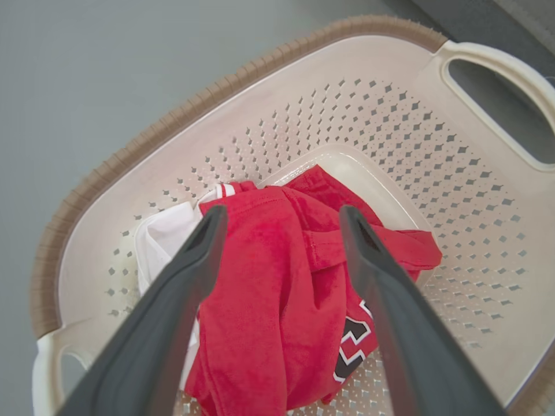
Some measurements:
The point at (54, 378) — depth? 11.3 cm.
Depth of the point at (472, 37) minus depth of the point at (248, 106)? 8.2 cm.
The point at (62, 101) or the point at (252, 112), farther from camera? The point at (62, 101).
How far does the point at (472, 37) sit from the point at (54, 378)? 42.4 cm.
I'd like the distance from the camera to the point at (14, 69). 29.8 cm.
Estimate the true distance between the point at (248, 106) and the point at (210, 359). 16.8 cm.
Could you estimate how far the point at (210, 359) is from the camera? 16.8 cm.
